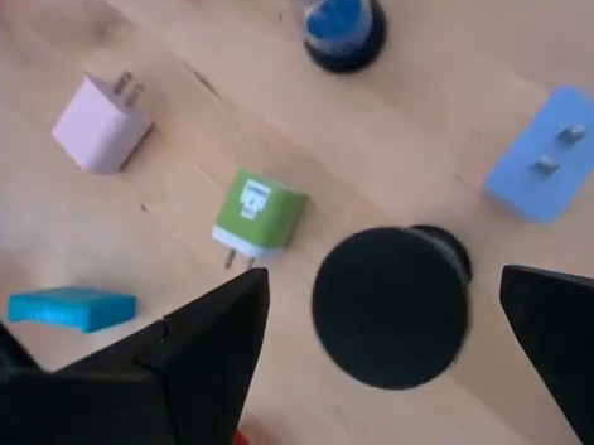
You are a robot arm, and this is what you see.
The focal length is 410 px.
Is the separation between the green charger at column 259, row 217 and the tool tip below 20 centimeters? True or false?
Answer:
true
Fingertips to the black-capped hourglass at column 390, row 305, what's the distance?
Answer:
0.3 inches
